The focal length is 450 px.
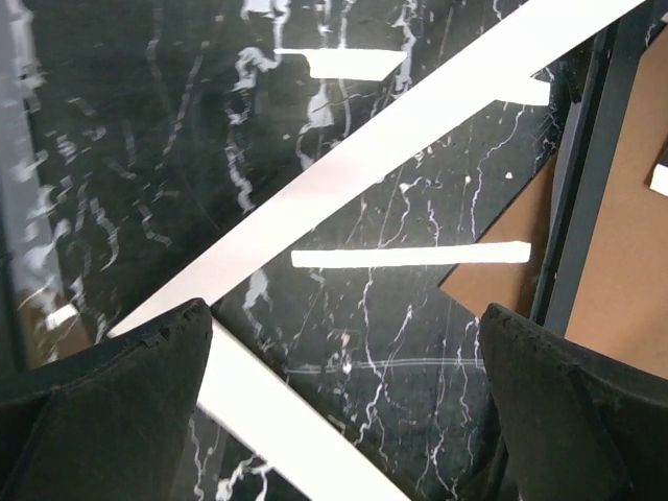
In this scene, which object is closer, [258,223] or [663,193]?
[258,223]

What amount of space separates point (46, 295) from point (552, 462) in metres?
0.273

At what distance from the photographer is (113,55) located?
22.8 cm

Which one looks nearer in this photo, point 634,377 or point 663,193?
point 634,377

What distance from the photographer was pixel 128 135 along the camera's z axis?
9.49 inches

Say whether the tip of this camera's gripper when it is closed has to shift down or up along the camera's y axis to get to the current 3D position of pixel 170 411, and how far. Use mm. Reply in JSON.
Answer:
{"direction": "down", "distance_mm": 22}

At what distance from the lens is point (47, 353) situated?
0.904 ft

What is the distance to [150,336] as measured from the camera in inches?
4.29

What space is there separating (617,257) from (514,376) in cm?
23.6

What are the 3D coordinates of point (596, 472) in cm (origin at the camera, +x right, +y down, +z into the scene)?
(4.7, 3.9, 7.7)

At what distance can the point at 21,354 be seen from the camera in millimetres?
272

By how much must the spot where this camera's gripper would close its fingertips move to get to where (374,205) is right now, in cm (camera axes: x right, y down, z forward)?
(2.1, -4.6, 12.0)

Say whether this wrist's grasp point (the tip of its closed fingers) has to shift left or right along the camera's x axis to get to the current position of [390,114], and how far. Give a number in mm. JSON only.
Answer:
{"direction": "right", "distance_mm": 25}

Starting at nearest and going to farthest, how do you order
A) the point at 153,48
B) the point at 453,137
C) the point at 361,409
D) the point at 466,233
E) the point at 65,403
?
the point at 65,403
the point at 153,48
the point at 453,137
the point at 466,233
the point at 361,409

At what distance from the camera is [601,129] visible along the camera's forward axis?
0.791 ft

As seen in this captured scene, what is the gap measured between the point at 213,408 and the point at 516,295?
21.0 cm

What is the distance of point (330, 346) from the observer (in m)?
0.297

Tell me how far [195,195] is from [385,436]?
0.216 meters

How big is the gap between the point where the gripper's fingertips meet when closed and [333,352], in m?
0.158

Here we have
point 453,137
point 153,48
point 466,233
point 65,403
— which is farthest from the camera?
point 466,233

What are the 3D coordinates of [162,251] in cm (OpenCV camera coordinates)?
(-9.9, 0.0, 26.3)

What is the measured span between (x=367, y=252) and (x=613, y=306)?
0.186 m

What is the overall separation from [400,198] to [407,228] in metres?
0.019

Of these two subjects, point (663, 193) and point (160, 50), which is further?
point (663, 193)

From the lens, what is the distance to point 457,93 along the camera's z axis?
0.221m

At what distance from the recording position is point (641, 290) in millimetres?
312

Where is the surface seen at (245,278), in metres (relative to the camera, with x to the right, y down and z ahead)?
(-0.053, 0.017, 0.274)
